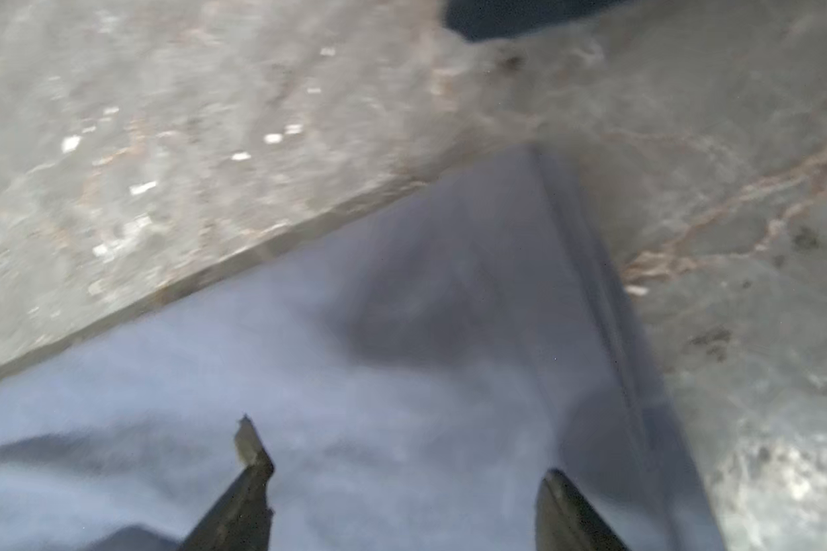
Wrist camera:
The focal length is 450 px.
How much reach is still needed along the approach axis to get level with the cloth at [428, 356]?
1.2 in

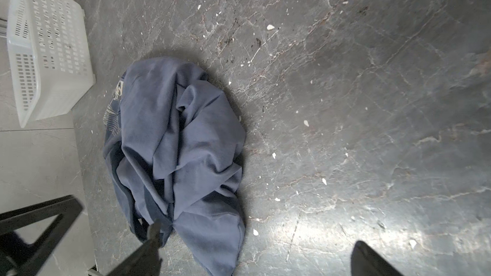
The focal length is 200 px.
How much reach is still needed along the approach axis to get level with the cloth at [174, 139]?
6.4 in

